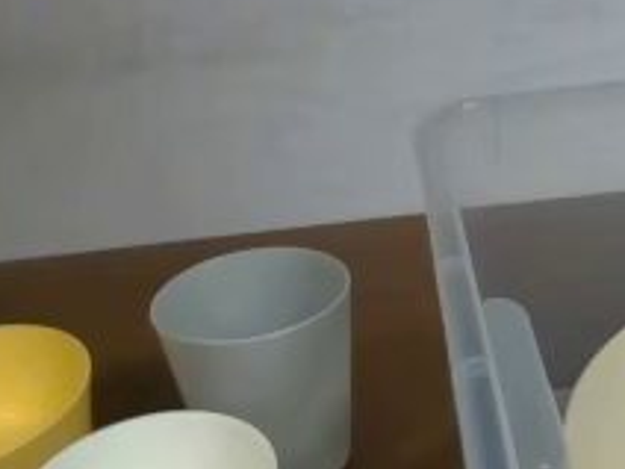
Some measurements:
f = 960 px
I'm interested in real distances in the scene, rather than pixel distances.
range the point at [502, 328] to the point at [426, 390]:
19 centimeters
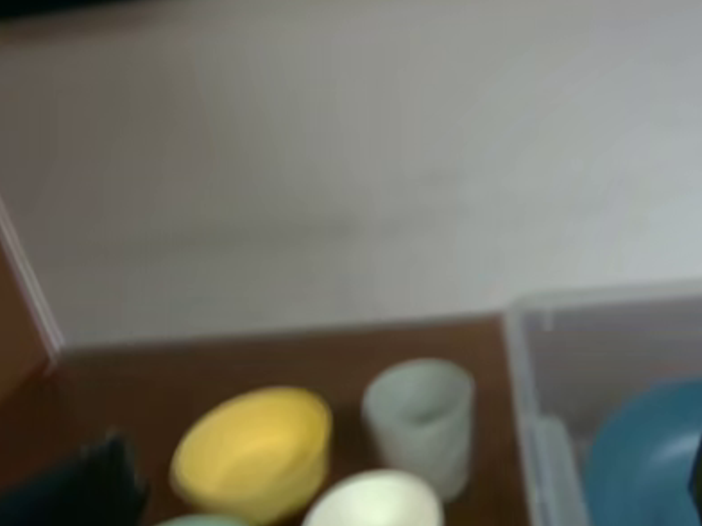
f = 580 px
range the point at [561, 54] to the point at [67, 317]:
66 centimeters
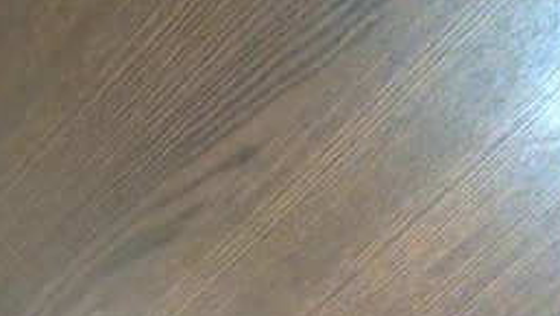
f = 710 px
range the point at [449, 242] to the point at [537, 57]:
9 centimeters
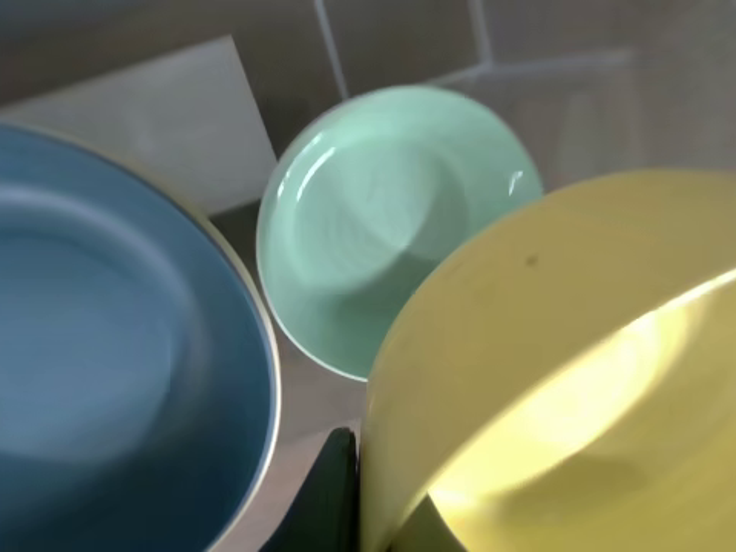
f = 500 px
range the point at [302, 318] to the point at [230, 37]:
13 centimeters
